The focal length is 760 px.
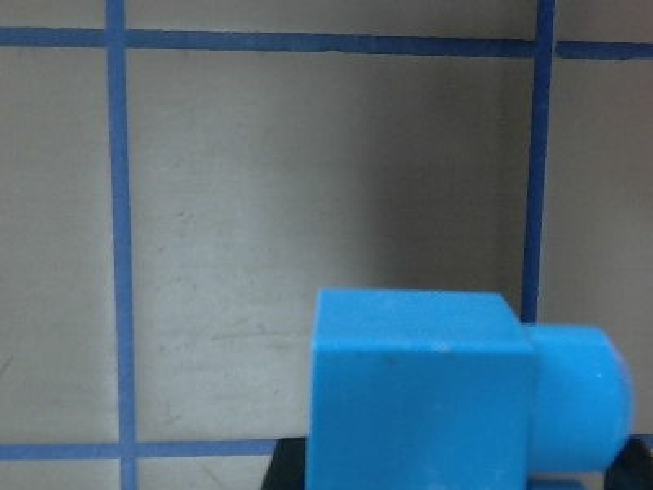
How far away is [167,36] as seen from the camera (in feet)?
1.400

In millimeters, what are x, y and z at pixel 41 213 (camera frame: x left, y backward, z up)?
(161, -452, 19)

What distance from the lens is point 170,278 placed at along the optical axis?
0.457 metres

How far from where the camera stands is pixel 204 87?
432mm

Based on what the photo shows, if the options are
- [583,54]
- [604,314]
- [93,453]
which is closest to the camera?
[583,54]

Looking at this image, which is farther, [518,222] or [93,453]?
[93,453]

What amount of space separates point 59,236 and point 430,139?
0.220 meters

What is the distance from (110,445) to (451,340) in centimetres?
39.9

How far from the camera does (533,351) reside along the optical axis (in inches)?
4.88

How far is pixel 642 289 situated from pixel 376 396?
370 mm

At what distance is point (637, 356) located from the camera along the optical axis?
1.498ft

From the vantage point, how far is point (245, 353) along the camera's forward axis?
466 millimetres

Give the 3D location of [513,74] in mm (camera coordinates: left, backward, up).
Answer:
(-107, -423, 98)

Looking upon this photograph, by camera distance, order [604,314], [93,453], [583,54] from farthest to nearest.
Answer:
1. [93,453]
2. [604,314]
3. [583,54]

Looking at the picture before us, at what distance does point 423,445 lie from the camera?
127 millimetres

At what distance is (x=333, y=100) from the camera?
0.431 meters

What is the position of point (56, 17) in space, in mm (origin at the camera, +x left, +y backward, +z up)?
(148, -428, 126)

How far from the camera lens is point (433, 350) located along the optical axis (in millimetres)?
124

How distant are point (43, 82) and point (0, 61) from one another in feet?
0.082

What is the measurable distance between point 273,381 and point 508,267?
6.20 inches

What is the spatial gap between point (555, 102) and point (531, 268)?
0.329ft

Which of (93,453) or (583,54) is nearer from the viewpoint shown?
(583,54)

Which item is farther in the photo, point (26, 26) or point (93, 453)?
point (93, 453)
